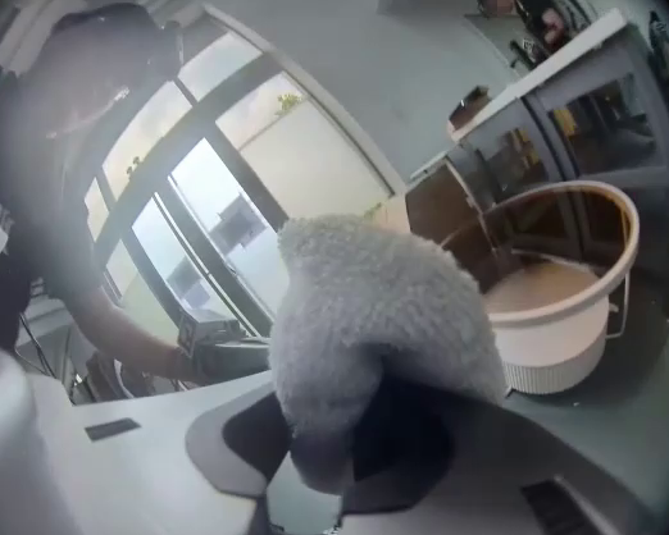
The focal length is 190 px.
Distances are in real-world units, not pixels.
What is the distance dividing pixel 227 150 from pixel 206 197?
1.663 ft

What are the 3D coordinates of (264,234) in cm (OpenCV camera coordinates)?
(-66.8, -31.7, 177.3)

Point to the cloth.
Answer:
[377, 316]

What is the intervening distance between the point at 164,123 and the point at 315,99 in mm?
1570

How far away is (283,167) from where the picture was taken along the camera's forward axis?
1.576 metres

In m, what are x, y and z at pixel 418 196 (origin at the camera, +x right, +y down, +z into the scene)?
(0.373, -0.314, 0.803)

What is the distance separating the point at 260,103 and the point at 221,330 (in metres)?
1.997

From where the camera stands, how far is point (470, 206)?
830 mm

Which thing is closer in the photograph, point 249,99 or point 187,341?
point 187,341

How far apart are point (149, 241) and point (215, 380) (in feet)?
7.977

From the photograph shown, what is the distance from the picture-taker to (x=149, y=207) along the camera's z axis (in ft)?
5.202

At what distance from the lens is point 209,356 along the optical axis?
9.72 inches

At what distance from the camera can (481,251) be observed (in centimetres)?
83.5

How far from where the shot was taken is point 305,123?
58.78 inches

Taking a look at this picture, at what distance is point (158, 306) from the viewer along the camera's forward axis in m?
1.759

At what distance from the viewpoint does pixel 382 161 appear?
1.585 m

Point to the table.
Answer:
(549, 72)

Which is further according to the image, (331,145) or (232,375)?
(331,145)

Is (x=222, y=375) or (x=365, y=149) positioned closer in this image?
(x=222, y=375)
